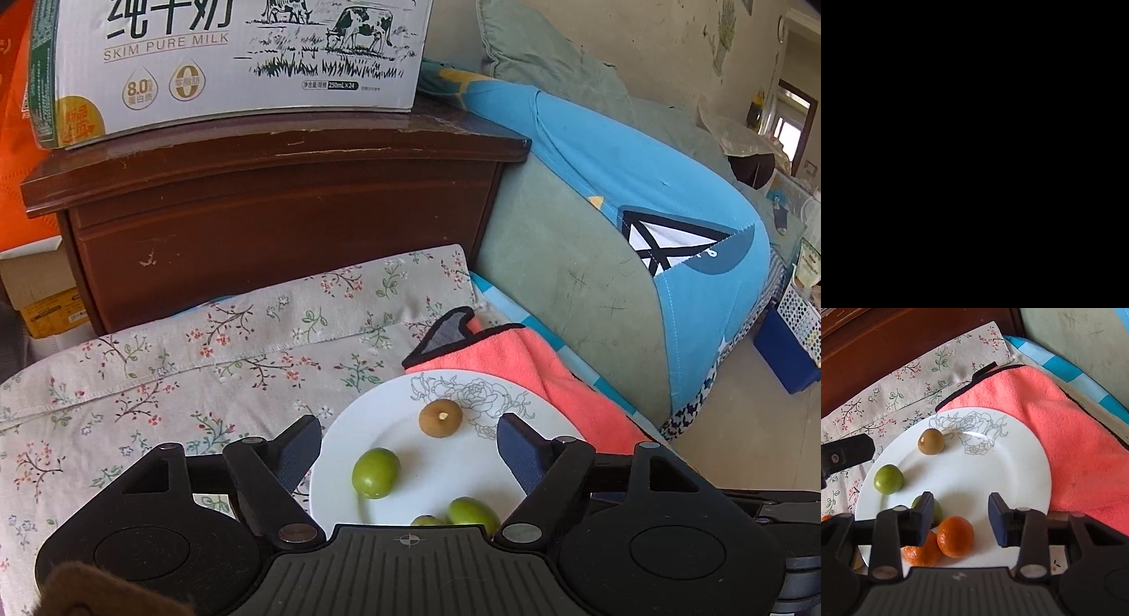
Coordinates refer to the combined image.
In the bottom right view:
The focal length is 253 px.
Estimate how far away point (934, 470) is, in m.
0.263
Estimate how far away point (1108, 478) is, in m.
0.170
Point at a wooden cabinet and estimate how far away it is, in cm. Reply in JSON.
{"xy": [894, 322], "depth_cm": 34.4}
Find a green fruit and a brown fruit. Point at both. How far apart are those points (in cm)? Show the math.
Green fruit: pixel (889, 478), depth: about 24.9 cm
Brown fruit: pixel (931, 441), depth: about 26.6 cm
Gap across the image: about 5.7 cm
Depth gap = 26.6 - 24.9 = 1.7 cm
Distance = sqrt(gap across the image^2 + depth gap^2) = sqrt(5.7^2 + 1.7^2) = 5.9 cm
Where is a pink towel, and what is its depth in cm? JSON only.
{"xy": [1080, 454], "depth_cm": 20.0}
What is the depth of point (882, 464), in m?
0.287
